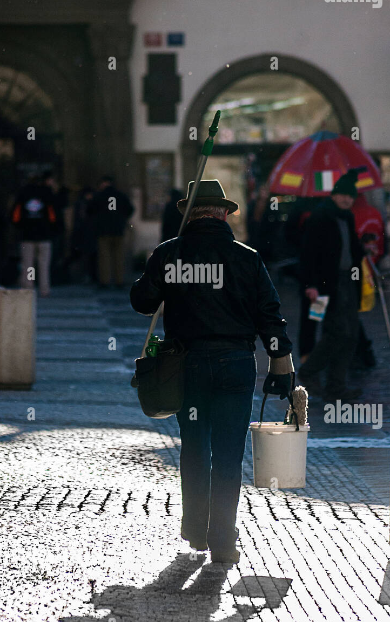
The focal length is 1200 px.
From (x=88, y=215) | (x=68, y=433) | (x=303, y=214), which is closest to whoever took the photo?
(x=68, y=433)

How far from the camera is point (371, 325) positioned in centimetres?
1474

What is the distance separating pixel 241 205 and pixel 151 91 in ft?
8.87

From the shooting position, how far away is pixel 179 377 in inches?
209

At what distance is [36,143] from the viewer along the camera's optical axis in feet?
73.0

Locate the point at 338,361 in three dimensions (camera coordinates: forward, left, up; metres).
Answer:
(9.94, -1.19, -0.42)

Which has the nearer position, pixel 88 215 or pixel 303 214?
pixel 303 214

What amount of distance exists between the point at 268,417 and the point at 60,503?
318cm

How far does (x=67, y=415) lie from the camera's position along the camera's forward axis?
908cm

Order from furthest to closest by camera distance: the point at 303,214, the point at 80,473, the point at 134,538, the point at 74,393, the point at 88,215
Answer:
the point at 88,215, the point at 303,214, the point at 74,393, the point at 80,473, the point at 134,538

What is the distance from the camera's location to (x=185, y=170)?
2224 centimetres

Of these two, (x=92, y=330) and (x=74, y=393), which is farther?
(x=92, y=330)

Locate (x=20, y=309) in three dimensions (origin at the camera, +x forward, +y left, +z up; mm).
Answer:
(10124, 1471, 9)

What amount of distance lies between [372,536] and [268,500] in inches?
34.3

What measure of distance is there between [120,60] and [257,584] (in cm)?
1769

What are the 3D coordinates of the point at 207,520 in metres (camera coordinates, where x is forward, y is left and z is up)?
(5.47, -0.06, -0.95)

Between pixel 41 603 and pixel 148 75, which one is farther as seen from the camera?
pixel 148 75

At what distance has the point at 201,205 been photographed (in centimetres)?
549

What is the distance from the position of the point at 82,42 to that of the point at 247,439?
1418 cm

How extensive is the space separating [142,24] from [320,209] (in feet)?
41.5

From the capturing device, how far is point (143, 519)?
19.9 feet

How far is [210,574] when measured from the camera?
5140mm

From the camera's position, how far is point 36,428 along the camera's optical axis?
8.49 m
